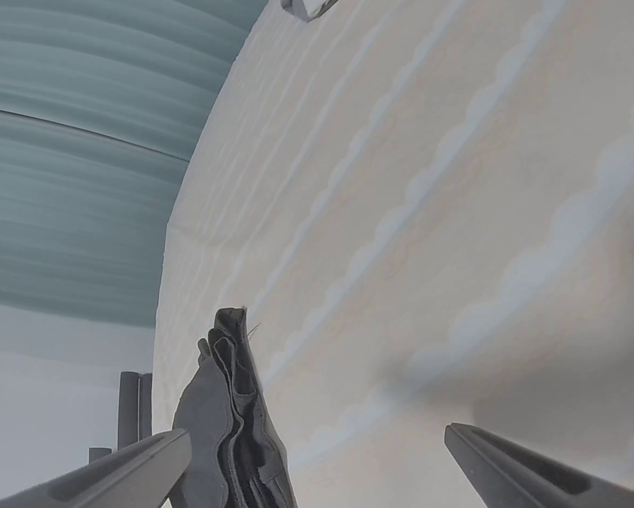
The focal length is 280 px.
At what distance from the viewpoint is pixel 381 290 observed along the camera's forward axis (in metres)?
0.15

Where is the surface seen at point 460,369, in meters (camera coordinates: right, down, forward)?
(0.060, 0.046, 0.104)

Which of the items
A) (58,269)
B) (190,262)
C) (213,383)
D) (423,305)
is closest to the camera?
(423,305)

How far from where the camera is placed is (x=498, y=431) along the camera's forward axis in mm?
82

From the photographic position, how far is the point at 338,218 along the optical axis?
200 mm

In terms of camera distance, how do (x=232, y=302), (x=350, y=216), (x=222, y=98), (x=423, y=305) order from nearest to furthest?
1. (x=423, y=305)
2. (x=350, y=216)
3. (x=232, y=302)
4. (x=222, y=98)

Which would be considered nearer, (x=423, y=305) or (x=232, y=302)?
(x=423, y=305)

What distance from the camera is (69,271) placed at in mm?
1650

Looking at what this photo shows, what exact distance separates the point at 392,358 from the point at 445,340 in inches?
1.21

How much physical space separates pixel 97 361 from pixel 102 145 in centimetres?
165.7

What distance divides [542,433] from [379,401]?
3.09 inches

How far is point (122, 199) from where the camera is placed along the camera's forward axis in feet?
5.03

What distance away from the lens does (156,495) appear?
0.06 meters

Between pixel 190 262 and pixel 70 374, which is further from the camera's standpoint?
pixel 70 374

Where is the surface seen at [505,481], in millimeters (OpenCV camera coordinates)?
(48, 55, 48)

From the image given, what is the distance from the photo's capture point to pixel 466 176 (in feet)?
0.41

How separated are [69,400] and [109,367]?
1.518 feet

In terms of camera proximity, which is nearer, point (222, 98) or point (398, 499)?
point (398, 499)

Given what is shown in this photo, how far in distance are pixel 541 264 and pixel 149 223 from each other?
6.600 ft

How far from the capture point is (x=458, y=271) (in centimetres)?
11.8

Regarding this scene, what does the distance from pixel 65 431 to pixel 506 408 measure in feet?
8.92

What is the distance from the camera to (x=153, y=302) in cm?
212.4

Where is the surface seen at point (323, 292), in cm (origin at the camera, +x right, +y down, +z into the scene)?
(0.4, 2.6, 19.3)
